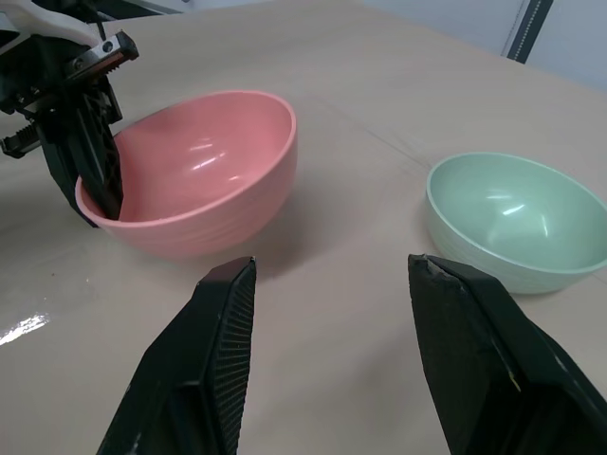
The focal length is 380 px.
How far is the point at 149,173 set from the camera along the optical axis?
27.2cm

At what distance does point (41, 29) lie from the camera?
0.647 ft

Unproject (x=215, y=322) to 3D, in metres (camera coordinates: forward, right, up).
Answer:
(0.066, -0.015, -0.017)

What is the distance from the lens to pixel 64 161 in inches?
8.77

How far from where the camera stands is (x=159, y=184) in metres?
0.277

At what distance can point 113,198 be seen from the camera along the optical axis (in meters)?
0.222

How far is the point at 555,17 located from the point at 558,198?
28.43 inches

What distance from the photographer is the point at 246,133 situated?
28.3 centimetres

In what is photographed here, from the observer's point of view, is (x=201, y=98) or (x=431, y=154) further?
(x=431, y=154)

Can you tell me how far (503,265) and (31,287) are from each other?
0.319 metres

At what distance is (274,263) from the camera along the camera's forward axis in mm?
284

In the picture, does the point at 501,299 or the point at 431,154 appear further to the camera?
the point at 431,154

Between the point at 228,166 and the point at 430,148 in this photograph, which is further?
the point at 430,148

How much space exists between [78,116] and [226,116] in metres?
0.102

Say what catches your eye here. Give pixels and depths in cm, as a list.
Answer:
- pink bowl (204, 172): 29.2 cm

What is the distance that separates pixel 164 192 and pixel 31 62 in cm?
10.9

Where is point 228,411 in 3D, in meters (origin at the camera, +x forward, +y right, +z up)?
(0.067, -0.013, -0.033)

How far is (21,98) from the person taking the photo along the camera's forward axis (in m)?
0.212
